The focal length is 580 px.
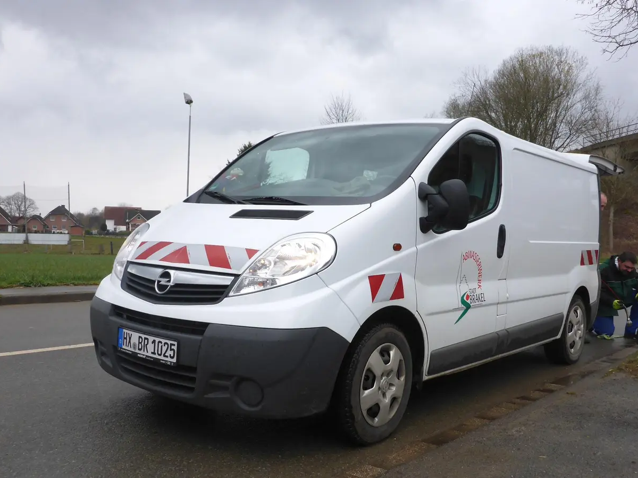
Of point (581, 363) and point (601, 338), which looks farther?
point (601, 338)

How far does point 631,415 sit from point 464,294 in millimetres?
1553

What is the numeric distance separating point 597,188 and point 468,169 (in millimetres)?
3012

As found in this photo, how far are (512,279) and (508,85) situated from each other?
118 ft

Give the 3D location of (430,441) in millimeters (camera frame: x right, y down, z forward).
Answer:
(675, 1223, 3506)

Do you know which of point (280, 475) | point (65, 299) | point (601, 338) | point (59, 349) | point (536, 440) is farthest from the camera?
point (65, 299)

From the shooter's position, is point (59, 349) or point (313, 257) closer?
point (313, 257)

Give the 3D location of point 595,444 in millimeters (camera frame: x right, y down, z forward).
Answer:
(1682, 1252, 3481)

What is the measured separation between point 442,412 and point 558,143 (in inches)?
1438

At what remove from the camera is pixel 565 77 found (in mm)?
36554

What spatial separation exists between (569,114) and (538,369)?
115 ft

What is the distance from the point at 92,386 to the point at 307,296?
7.83ft

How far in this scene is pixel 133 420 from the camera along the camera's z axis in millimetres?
3713

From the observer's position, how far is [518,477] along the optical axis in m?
2.98

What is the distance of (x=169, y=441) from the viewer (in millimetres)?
3381

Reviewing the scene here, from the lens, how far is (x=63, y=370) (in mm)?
4954

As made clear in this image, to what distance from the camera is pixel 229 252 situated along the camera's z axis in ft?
10.3

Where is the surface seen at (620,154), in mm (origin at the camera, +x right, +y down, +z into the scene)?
(17823, -5008, 33775)

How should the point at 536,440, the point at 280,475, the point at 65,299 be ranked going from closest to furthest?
1. the point at 280,475
2. the point at 536,440
3. the point at 65,299

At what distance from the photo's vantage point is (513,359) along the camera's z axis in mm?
6125

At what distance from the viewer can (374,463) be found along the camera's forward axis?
3115 millimetres

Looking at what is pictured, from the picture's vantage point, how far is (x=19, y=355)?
5536 millimetres

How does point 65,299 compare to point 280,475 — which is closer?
point 280,475
